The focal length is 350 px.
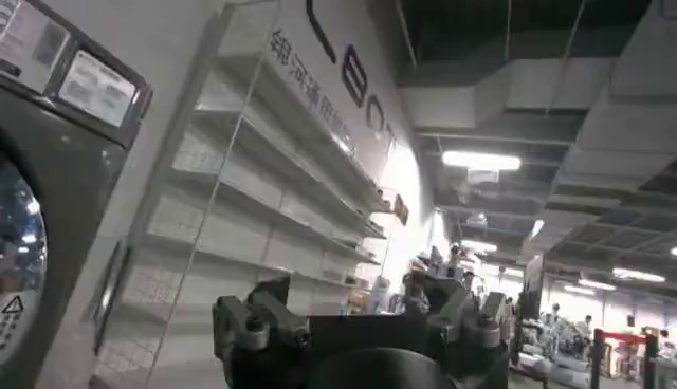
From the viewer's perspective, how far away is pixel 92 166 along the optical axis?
0.56m

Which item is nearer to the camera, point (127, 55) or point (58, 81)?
point (58, 81)

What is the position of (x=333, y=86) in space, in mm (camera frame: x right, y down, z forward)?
(-72, -916, 2787)

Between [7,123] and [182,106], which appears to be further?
[182,106]

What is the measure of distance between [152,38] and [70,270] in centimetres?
123.3

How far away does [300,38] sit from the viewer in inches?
91.80

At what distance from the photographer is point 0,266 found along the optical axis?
17.57 inches

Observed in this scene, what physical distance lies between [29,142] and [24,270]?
0.17 m

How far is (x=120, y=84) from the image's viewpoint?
1.897 ft

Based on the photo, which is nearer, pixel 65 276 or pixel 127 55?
pixel 65 276

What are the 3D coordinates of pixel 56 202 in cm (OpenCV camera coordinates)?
(-42.5, 0.2, 51.4)

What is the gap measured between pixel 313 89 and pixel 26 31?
85.57 inches

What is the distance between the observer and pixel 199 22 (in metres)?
1.62

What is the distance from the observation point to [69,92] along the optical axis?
0.51 metres

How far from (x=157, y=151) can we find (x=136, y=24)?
1.646 ft

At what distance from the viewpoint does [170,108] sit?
1.54 meters

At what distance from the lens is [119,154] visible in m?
0.59

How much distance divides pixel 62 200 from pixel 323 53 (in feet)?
7.79

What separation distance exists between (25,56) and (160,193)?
3.666 feet

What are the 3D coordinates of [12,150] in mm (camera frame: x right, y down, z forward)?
(-436, -67, 458)

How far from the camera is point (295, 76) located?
232.9 cm
